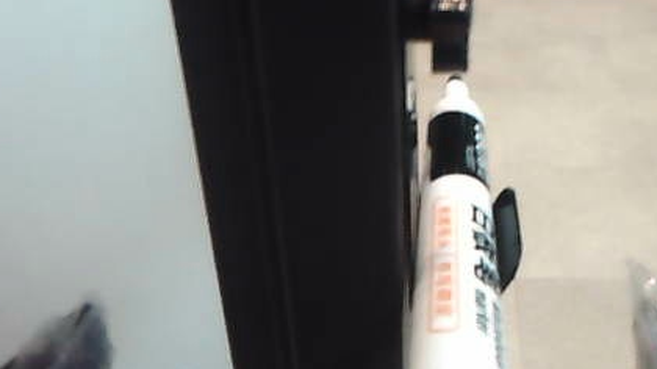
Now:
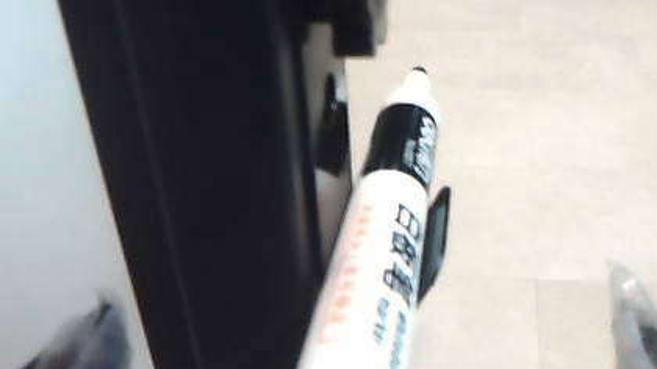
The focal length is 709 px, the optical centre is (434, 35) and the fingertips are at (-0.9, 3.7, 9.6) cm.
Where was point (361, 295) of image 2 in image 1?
[460, 288]
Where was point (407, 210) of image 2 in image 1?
[480, 210]
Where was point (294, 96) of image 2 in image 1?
[401, 107]
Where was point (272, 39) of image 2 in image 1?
[389, 58]
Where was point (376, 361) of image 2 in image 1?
[485, 348]
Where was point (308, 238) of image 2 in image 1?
[406, 237]
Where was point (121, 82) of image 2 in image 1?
[240, 95]
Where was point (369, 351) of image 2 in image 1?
[479, 338]
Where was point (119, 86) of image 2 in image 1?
[237, 99]
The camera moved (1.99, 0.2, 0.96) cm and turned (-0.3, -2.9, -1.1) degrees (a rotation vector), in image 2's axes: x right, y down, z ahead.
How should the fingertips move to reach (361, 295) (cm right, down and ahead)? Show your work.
In image 1: (460, 288)
Lens distortion: small
With the camera's turn undone = (460, 288) rotated by (0.3, 2.9, 1.1) degrees = (491, 285)
Disparity in x = 491 - 361 = 130 px
Pixels from centre = 491 - 434 = 57 px
Depth = (focal length * move right - pixels from centre * move ahead) / disparity = (709 * 1.99 - 57 * 0.96) / 130 = (1410.91 - 54.72) / 130 = 1356.19 / 130 = 10.4 cm
Right of the camera = (x - centre x) * depth / focal length = (361 - 434) * 10.4 / 709 = -1.1 cm
Down from the camera = (y - centre y) * depth / focal length = (295 - 35) * 10.4 / 709 = 3.8 cm
From the fingertips = (right, down, depth) - fingertips = (-1.1, 3.8, 10.4) - (-0.9, 3.7, 9.6) = (-0.2, 0.1, 0.8) cm
Is that point where the fingertips would close? maybe
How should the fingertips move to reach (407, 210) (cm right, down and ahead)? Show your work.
In image 1: (480, 210)
Lens distortion: small
With the camera's turn undone = (480, 210) rotated by (0.3, 2.9, 1.1) degrees = (513, 208)
Disparity in x = 513 - 407 = 106 px
Pixels from centre = 513 - 434 = 79 px
Depth = (focal length * move right - pixels from centre * move ahead) / disparity = (709 * 1.99 - 79 * 0.96) / 106 = (1410.91 - 75.84) / 106 = 1335.07 / 106 = 12.6 cm
Right of the camera = (x - centre x) * depth / focal length = (407 - 434) * 12.6 / 709 = -0.5 cm
Down from the camera = (y - centre y) * depth / focal length = (210 - 35) * 12.6 / 709 = 3.1 cm
From the fingertips = (right, down, depth) - fingertips = (-0.5, 3.1, 12.6) - (-0.9, 3.7, 9.6) = (0.4, -0.6, 3.0) cm
Is that point where the fingertips would close? no
